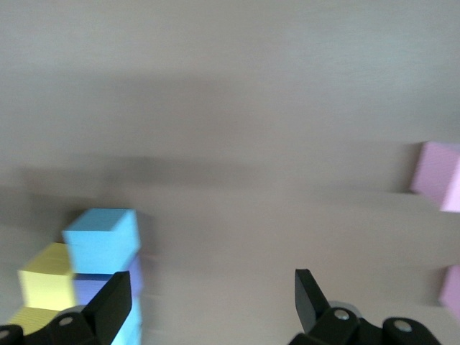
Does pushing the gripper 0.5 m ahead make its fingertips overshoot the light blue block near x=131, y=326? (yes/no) yes
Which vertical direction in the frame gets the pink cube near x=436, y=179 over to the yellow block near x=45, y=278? down
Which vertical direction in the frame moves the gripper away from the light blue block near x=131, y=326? up
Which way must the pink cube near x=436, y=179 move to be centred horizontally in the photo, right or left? left
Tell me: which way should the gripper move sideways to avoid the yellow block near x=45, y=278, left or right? right
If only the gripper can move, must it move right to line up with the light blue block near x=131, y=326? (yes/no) no
